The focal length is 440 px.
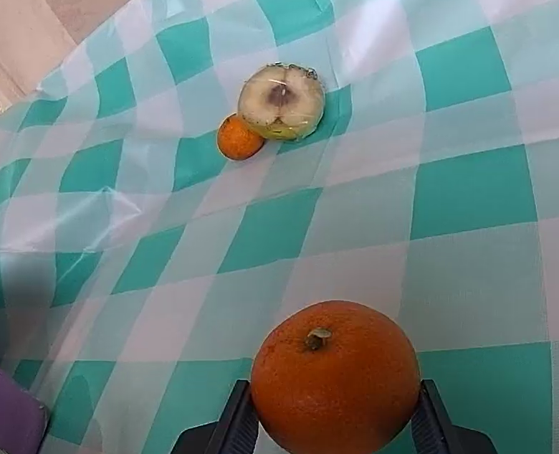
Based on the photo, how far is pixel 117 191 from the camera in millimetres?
388

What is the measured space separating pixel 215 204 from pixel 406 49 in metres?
0.176

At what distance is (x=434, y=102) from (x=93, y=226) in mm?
306

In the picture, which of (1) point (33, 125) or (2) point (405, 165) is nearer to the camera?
(2) point (405, 165)

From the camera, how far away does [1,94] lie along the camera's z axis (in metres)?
1.001

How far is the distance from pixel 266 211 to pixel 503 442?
7.62 inches

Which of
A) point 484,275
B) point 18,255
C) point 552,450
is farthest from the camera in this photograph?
point 18,255

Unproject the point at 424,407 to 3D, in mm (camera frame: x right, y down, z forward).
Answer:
(35, 44, 98)

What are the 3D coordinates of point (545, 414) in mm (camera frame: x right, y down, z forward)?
(77, 53, 103)

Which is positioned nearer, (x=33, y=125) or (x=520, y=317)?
(x=520, y=317)

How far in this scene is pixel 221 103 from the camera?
383 millimetres

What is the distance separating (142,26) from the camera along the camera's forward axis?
1.306ft

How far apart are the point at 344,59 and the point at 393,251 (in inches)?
7.76

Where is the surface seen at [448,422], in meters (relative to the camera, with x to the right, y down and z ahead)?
(0.038, 0.044, 0.088)

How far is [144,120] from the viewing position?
42.8 centimetres

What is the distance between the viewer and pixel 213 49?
373 mm

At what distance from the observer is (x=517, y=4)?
23.2cm

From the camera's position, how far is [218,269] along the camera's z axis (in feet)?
0.830

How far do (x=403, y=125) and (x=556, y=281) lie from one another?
154 mm

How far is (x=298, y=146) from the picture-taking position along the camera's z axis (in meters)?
0.316

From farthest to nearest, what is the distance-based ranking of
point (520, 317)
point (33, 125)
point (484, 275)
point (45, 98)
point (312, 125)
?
point (45, 98) → point (33, 125) → point (312, 125) → point (484, 275) → point (520, 317)

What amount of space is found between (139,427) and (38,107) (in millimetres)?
442

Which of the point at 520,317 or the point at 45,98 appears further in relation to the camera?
the point at 45,98
